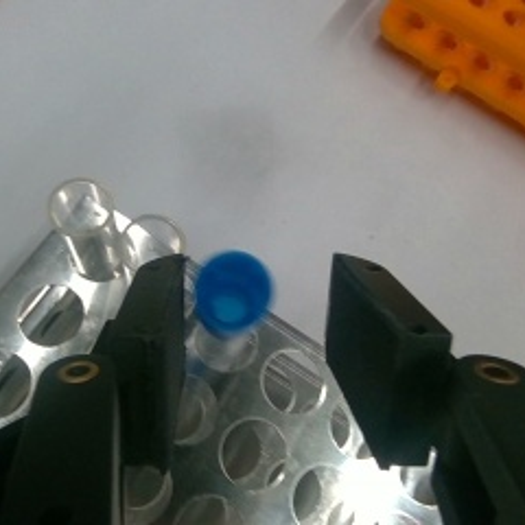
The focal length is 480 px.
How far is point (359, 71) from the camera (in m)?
0.281
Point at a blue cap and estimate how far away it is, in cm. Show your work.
Location: (232, 283)
Edge pixels: (232, 252), (232, 333)
Size in the image = 333 - 252 = 81 px
Actual size ≈ 1.7 cm
Depth = focal length · actual size / size in the image = 480 · 1.7 / 81 = 10.1 cm
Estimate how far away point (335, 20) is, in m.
0.292
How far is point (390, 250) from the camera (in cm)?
24.3
